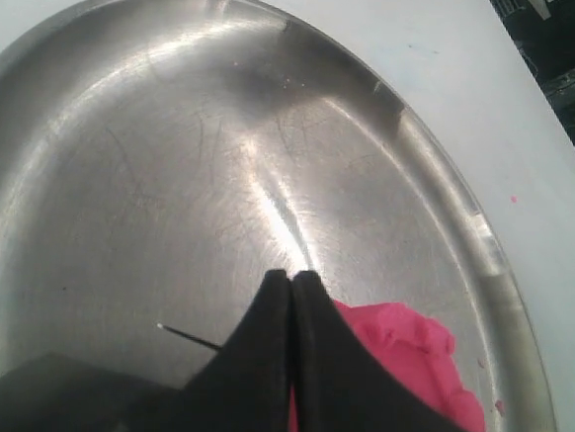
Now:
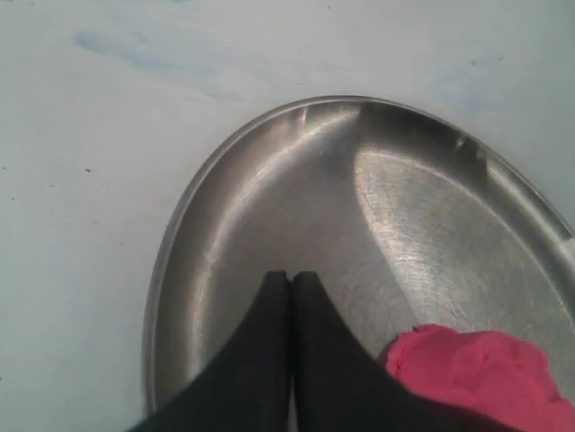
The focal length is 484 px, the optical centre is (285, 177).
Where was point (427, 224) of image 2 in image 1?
[342, 176]
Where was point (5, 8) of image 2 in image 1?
out of view
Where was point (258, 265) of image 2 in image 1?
[127, 160]
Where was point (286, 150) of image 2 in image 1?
[192, 43]
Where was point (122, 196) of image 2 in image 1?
out of view
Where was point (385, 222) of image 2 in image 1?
[297, 161]
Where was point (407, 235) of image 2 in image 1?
[319, 181]
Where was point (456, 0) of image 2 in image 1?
out of view
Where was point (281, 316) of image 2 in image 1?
on the gripper
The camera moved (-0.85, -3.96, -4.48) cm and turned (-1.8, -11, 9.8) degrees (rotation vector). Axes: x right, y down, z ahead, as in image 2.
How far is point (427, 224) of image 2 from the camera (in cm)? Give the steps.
In image 1: (342, 176)
Lens distortion: small
Without the rotation = (342, 176) rotated by (1.8, 11, -9.8) degrees = (437, 142)
Parallax in y = 142 - 224 = -82 px
Pixels from centre = 142 - 177 = -35 px
Depth = (focal length × move down - pixels from centre × move ahead) / parallax = (484 × (-3.96) - (-35) × (-4.48)) / (-82) = (-1916.64 - 156.8) / (-82) = -2073.44 / (-82) = 25.3 cm
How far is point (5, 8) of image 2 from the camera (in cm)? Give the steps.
In image 1: out of view, so can't triangulate
Depth ≈ 21.5 cm
